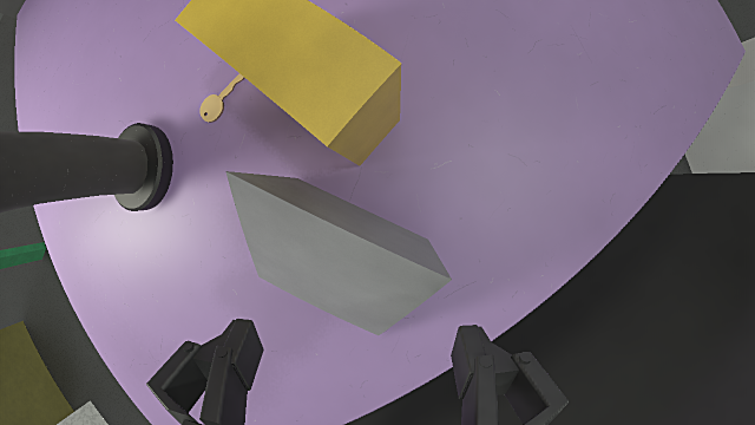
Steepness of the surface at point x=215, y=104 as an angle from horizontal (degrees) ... 1°
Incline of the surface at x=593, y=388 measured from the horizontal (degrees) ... 90°
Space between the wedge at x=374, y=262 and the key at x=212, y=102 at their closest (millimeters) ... 98 mm
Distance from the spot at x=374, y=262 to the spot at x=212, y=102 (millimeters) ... 219 mm
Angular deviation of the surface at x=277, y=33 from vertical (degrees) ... 90°
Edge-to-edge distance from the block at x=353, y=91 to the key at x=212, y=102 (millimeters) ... 8 mm
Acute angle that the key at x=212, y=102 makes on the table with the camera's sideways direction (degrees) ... 51°
